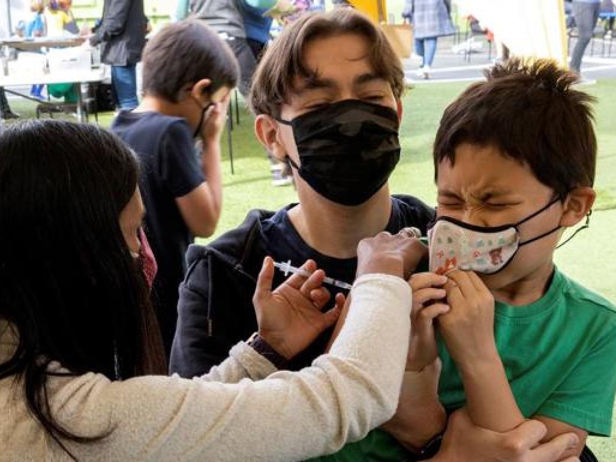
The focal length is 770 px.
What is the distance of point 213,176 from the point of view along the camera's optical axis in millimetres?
3340

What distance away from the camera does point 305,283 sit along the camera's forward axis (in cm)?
158

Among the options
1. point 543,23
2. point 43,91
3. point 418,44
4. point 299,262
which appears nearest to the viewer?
point 299,262

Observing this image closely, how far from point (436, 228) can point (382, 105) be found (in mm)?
372

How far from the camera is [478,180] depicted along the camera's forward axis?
1.50 metres

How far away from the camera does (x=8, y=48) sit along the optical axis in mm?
10503

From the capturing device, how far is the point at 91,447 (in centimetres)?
115

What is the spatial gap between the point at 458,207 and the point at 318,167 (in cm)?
38

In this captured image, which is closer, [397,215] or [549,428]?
[549,428]

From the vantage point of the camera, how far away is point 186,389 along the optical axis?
1.20m

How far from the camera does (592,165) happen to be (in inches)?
63.0

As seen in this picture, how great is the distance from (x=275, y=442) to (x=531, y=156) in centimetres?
74

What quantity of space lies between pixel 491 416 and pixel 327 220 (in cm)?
60

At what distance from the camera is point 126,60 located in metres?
7.88

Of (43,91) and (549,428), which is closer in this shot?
(549,428)

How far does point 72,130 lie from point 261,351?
0.54m

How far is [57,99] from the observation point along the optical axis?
440 inches

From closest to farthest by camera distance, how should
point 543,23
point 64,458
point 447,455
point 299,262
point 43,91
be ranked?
1. point 64,458
2. point 447,455
3. point 299,262
4. point 543,23
5. point 43,91

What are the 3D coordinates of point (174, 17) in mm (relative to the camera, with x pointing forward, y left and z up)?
(8066, 1405, 2246)

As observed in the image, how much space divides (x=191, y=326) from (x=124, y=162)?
0.48 meters

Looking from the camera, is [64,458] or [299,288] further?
[299,288]

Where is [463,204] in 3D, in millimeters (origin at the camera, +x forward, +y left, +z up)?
(1550, -312, 52)

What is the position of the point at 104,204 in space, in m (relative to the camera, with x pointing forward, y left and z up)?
(1.29, 0.34, 0.05)
